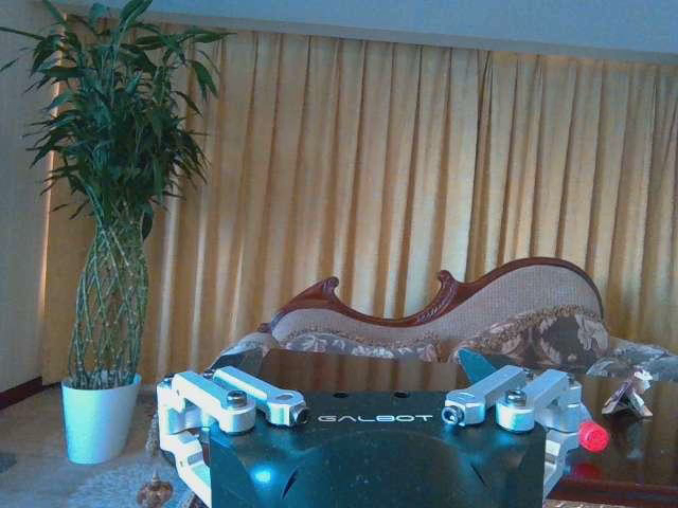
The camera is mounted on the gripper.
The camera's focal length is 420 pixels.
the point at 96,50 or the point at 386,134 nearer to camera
the point at 96,50
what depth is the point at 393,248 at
approximately 262 centimeters
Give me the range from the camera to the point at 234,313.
approximately 265 centimeters
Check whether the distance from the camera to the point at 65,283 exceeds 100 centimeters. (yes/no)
yes
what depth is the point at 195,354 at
approximately 262 centimeters
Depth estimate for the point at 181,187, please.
approximately 261 centimeters
